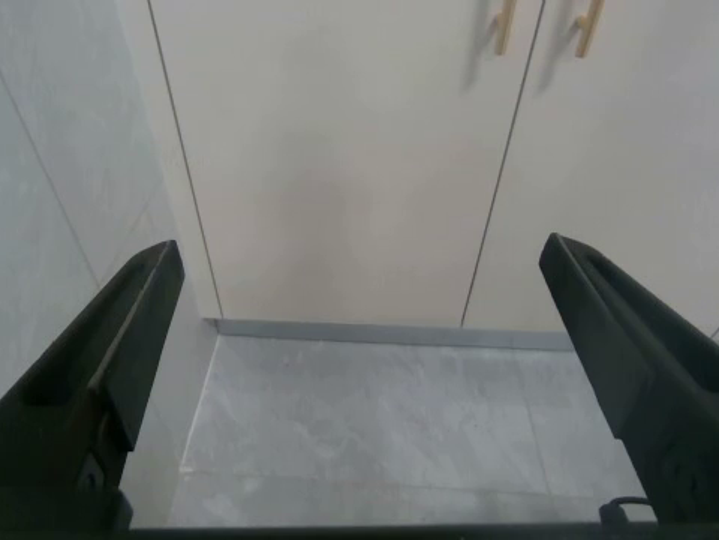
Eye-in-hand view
- How far does the surface at (147, 486) lie from the point of view of this shot? Reply in plain English.
- From the lens, the surface at (147, 486) is about 0.616 m away.
- How far does the surface at (268, 254) lie from the point of view of this shot? Reply in plain English.
- From the lens, the surface at (268, 254) is about 0.718 m away.
- How far does the surface at (381, 434) lie from the point of view of this shot? Reply in plain English.
- From the lens, the surface at (381, 434) is about 0.796 m away.
- How far does the surface at (265, 282) lie from the point of view of this shot? Reply in plain English.
- From the lens, the surface at (265, 282) is about 0.754 m away.
- How far does the surface at (87, 204) lie from the point of view of this shot? Reply in plain English.
- From the lens, the surface at (87, 204) is about 0.453 m away.
- How far does the surface at (508, 216) lie from the point of view of this shot? Reply in plain English.
- From the lens, the surface at (508, 216) is about 0.678 m away.
